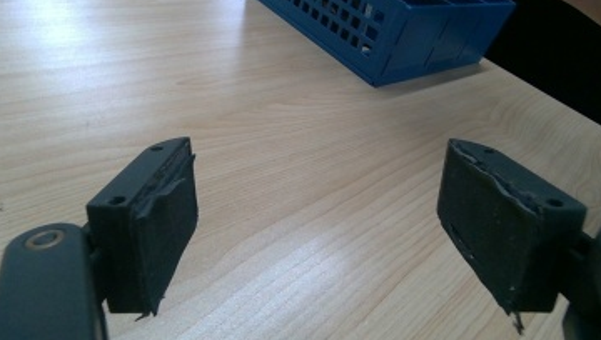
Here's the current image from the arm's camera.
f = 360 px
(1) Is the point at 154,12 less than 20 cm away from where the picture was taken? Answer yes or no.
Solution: no
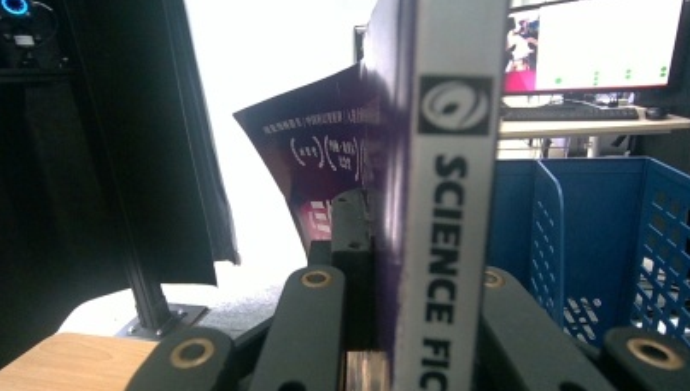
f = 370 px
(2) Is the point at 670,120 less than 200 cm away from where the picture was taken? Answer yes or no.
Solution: yes
